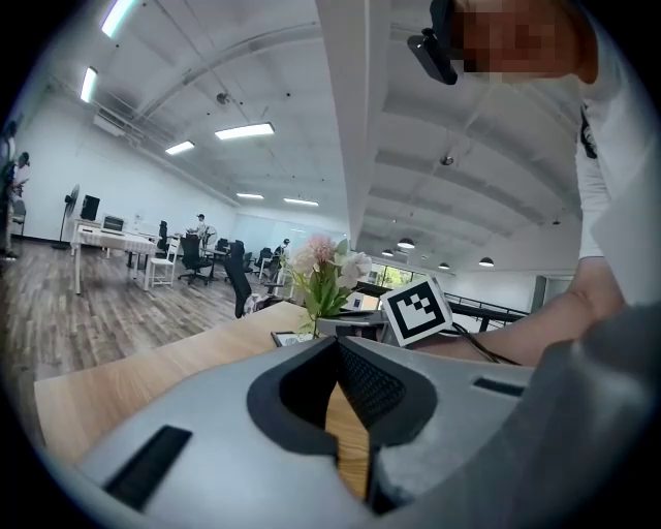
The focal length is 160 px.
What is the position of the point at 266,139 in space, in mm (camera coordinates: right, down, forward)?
(-1537, -2858, 2928)

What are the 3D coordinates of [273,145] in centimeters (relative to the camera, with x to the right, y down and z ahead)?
(-144.5, -284.0, 311.8)

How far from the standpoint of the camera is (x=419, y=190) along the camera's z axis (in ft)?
12.085

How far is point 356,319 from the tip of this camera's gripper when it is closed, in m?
0.116

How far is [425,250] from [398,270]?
1.559 metres

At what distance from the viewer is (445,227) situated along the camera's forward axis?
16.262 feet

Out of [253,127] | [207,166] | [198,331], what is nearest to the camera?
[198,331]

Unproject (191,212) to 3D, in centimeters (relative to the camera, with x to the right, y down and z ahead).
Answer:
(-453.2, -160.2, 386.0)

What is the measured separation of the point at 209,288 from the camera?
2664 millimetres

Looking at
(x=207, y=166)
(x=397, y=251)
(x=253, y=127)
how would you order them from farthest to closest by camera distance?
1. (x=397, y=251)
2. (x=207, y=166)
3. (x=253, y=127)

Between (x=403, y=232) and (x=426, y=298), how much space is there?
6237 millimetres

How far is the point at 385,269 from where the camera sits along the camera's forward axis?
569.4cm

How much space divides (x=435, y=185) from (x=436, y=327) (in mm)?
4381

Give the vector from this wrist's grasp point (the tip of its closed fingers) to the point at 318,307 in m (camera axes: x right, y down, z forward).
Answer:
(-0.031, 0.021, 0.140)

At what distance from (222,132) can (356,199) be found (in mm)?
2522

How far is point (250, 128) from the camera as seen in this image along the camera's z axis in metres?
1.729

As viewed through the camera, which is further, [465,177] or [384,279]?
[384,279]

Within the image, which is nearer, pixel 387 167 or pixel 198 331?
pixel 198 331

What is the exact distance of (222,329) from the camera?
50.0cm

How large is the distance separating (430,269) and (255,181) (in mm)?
7731

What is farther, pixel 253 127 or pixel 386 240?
pixel 386 240

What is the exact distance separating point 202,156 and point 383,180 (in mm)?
5510

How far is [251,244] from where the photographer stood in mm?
5329

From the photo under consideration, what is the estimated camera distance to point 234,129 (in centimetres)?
174.0

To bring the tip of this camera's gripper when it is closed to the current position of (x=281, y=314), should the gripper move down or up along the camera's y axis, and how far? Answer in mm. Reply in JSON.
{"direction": "down", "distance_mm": 239}

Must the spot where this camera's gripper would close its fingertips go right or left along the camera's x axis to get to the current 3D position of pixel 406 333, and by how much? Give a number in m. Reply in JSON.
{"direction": "right", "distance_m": 0.077}

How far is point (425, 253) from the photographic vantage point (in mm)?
5912
